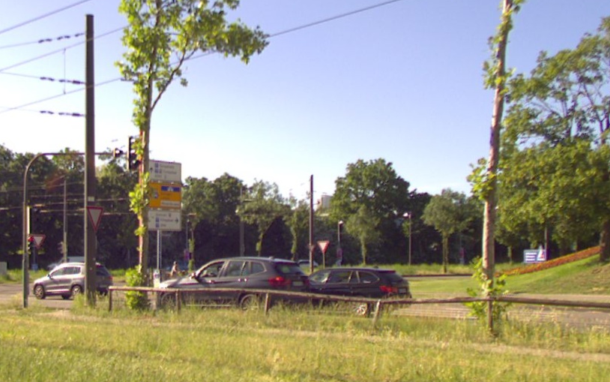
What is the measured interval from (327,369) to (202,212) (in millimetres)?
63426

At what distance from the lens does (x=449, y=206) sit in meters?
72.8

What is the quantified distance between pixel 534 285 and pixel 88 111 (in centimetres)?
2777

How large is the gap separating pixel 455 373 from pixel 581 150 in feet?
97.5

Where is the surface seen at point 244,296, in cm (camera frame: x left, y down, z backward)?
(139, 233, -1693)

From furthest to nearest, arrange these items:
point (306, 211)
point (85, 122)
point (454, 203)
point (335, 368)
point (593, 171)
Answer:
1. point (306, 211)
2. point (454, 203)
3. point (593, 171)
4. point (85, 122)
5. point (335, 368)

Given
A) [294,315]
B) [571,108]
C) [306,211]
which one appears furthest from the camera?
[306,211]

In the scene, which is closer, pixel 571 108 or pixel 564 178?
pixel 564 178

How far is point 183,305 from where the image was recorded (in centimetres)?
2086

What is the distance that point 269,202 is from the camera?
62888 mm

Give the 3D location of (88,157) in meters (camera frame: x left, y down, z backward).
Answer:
(7.38, -1.16, -24.77)

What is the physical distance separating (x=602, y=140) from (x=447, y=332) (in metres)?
25.6

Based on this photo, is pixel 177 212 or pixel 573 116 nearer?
pixel 177 212

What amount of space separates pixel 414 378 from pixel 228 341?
4.78 meters

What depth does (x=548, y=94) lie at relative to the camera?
128 feet

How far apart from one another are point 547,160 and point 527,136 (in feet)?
16.6

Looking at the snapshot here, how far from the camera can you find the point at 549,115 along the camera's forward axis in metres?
39.7

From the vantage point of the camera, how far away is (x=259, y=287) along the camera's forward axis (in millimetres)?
19463

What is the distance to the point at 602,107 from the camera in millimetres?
38033

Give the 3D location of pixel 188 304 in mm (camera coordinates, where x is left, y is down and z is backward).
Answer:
(2874, 2695, -18102)

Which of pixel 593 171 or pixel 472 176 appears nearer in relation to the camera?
pixel 472 176

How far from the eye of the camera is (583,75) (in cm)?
3850

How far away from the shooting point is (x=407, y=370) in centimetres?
949
